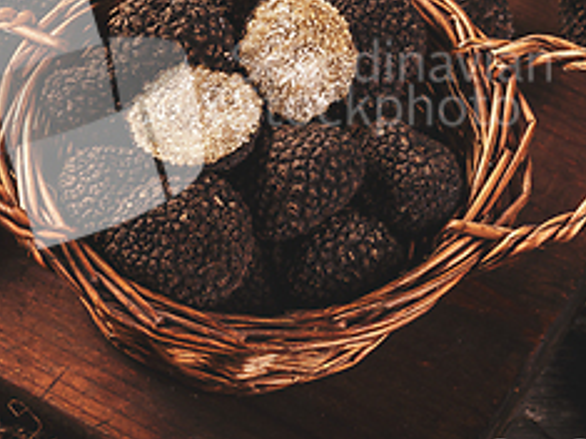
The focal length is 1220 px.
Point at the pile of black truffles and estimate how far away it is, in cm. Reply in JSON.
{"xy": [258, 153], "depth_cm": 39.7}
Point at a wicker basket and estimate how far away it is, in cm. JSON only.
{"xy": [320, 328], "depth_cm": 36.1}
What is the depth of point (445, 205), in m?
0.392
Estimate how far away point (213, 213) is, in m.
0.369
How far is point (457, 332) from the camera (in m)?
0.433
